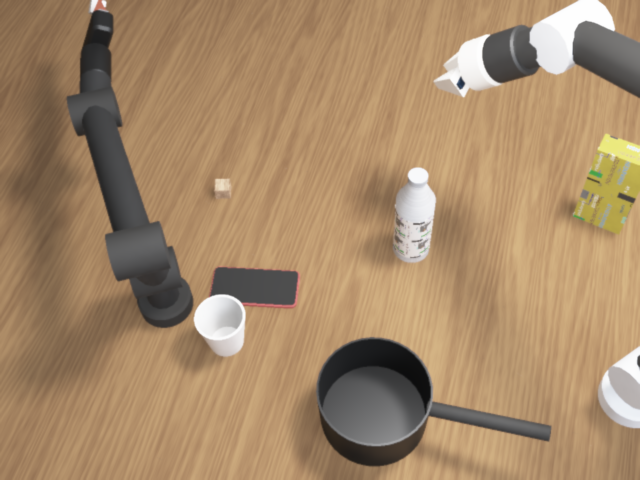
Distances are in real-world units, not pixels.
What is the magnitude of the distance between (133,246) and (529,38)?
60.7 centimetres

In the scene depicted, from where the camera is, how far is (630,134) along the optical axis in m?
1.56

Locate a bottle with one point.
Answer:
(413, 218)

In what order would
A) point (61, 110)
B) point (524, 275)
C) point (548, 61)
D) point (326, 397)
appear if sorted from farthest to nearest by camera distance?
1. point (61, 110)
2. point (524, 275)
3. point (326, 397)
4. point (548, 61)

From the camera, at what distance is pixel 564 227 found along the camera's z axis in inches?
57.06

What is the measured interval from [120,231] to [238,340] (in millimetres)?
286

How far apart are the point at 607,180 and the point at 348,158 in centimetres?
47.2

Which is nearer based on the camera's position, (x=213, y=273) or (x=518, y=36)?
(x=518, y=36)

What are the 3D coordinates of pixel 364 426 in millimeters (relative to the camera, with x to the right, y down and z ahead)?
(68, 286, 1253)

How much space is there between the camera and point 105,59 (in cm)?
141.8

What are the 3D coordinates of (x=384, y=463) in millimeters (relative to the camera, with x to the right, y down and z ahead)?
(96, 332, 1213)

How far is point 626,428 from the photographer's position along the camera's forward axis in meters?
1.24

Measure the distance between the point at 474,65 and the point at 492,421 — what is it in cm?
50.6

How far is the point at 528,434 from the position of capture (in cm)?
112.3

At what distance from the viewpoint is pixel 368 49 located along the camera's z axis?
5.641ft

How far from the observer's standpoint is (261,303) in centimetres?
137.7

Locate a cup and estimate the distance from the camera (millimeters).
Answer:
[221,323], 1350 millimeters

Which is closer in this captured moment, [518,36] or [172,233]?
[518,36]

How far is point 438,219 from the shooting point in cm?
146.9
